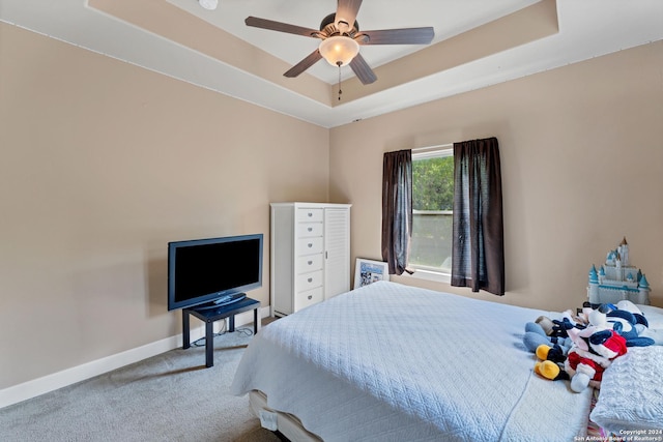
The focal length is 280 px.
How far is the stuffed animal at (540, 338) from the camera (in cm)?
146.1
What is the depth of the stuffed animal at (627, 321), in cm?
141.6
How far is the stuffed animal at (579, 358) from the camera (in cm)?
120.1
